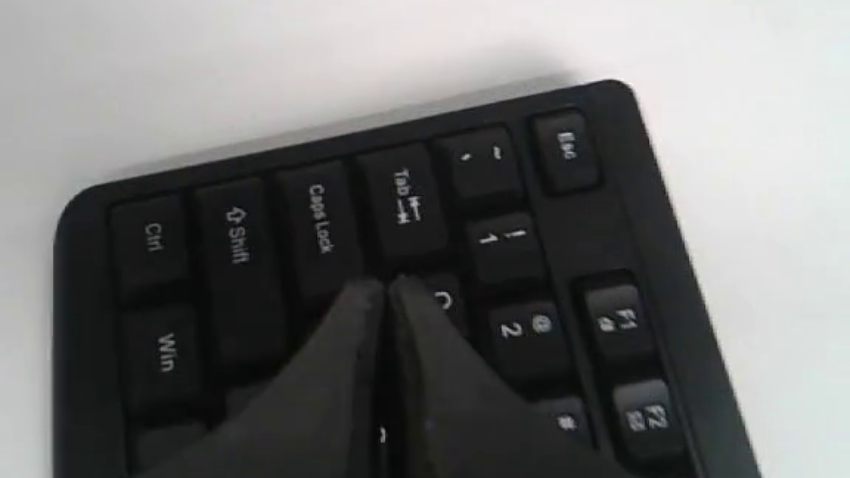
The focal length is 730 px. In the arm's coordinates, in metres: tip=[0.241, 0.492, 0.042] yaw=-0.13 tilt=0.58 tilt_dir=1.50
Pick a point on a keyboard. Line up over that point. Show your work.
Keyboard: at (523, 205)
Going straight down, the gripper lands at: (386, 357)
Gap right in the picture ~ 0.029 m
Gap up in the picture ~ 0.033 m
Picture right, in the arm's axes = (cos(yaw), sin(yaw)) = (cos(-0.13), sin(-0.13)) = (0.992, -0.130)
Picture up, in the arm's axes = (-sin(yaw), cos(yaw)) = (0.130, 0.992)
Move = gap right * picture right + gap up * picture up = 0.029 * (0.992, -0.130) + 0.033 * (0.130, 0.992) = (0.033, 0.029) m
New position = tip + move = (0.241, 0.492) + (0.033, 0.029) = (0.274, 0.521) m
Distance to move = sqrt(0.033**2 + 0.029**2) = 0.044 m
Lined up already (within 0.02 m)? 0.044 >= 0.02, so no
